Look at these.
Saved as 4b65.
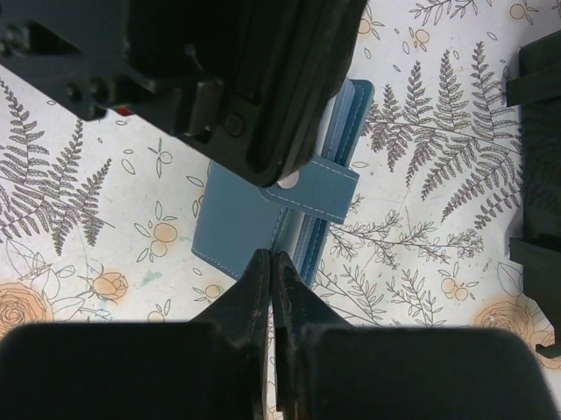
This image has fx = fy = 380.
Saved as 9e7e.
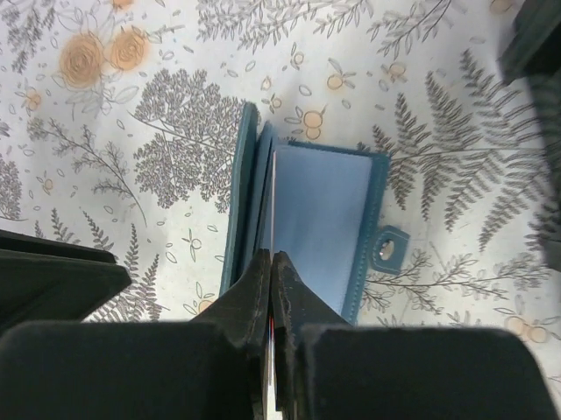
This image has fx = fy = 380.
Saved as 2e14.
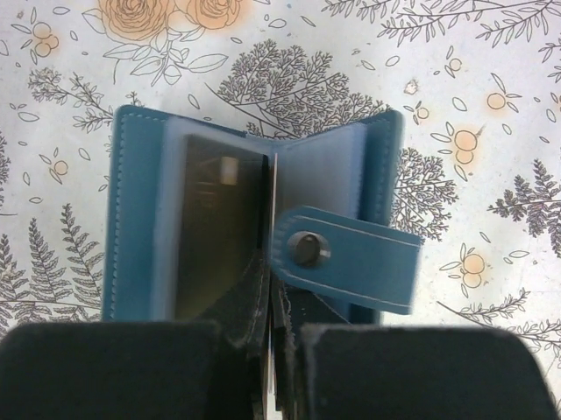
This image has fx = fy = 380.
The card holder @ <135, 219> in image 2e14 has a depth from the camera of 13 centimeters.
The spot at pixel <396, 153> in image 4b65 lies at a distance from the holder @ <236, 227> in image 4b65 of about 11 centimeters.
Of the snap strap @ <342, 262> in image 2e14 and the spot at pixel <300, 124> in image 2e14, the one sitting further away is the spot at pixel <300, 124> in image 2e14.
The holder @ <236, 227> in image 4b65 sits 17 centimeters from the camera.
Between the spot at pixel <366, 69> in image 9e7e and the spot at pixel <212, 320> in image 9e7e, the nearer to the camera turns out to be the spot at pixel <212, 320> in image 9e7e.
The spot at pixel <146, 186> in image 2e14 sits 13 centimeters from the camera.
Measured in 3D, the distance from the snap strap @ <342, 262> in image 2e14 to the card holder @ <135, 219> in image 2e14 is 7 centimeters.
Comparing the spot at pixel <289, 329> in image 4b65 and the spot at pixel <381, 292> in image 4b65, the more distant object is the spot at pixel <381, 292> in image 4b65.
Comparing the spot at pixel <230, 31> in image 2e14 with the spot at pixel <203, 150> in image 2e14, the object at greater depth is the spot at pixel <230, 31> in image 2e14.
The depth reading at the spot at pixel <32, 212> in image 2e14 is 19 centimeters.
